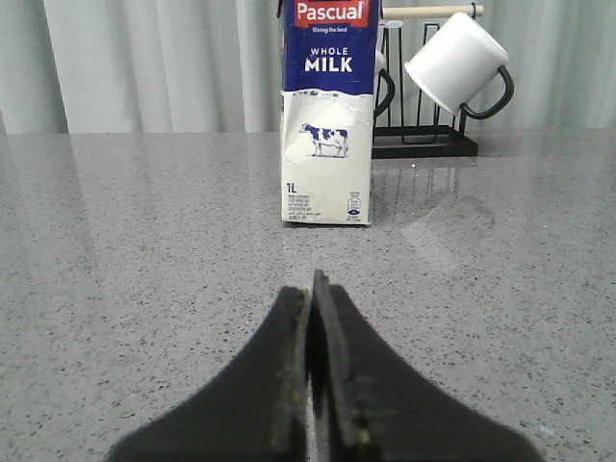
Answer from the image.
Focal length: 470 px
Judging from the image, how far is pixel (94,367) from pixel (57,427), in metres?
~0.039 metres.
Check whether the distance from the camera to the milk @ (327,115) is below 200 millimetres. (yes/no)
No.
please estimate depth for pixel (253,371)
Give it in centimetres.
~7.7 centimetres.
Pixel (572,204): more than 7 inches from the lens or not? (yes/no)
Yes.
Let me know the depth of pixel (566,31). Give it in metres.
~0.728 metres.
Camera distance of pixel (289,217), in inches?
~15.7 inches.
